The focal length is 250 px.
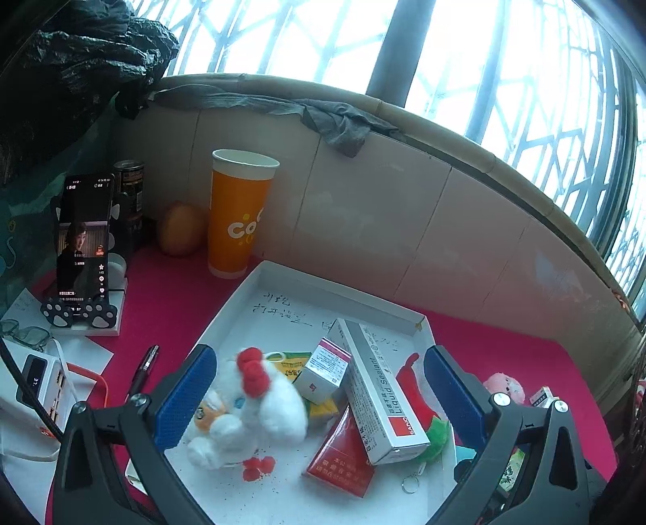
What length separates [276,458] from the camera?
0.538 feet

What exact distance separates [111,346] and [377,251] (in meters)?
0.388

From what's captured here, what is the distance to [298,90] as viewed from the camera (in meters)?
0.288

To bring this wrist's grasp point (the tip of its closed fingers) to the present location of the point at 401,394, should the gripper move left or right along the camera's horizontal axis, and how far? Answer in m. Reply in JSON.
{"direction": "right", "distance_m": 0.075}

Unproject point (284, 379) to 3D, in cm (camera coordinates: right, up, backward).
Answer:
(-2.3, -6.9, -15.1)

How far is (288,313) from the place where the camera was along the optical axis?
1.046 feet

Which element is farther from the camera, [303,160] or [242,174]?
[303,160]

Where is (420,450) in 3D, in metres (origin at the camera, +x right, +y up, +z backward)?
(0.082, -0.143, -0.152)

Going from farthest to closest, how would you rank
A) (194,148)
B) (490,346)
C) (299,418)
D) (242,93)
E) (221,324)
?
(490,346), (194,148), (242,93), (221,324), (299,418)

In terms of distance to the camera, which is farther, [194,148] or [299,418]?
[194,148]

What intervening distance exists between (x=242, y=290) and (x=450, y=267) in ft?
1.102

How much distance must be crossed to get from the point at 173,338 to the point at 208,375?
172 mm

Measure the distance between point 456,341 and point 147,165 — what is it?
2.040 ft

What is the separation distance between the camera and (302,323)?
311mm

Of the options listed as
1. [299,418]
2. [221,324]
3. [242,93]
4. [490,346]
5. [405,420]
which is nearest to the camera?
[299,418]

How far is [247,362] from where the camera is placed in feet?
0.477

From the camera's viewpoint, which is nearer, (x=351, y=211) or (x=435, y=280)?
(x=351, y=211)

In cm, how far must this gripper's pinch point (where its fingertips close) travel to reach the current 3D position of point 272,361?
10.5

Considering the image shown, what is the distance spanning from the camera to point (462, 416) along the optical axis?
2.63 inches

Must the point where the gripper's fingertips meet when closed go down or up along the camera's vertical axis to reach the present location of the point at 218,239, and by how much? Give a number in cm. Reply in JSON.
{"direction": "up", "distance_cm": 7.9}

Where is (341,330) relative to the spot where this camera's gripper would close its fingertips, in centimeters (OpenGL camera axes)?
(2.4, -2.7, -13.8)

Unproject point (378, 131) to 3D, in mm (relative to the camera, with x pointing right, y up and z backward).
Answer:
(85, 204, -309)

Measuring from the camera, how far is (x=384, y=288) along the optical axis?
1.382 ft

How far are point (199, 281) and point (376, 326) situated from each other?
0.257 m

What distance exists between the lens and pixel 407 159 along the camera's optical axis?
1.026ft

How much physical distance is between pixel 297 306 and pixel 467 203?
30.6 cm

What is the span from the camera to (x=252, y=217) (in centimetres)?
29.5
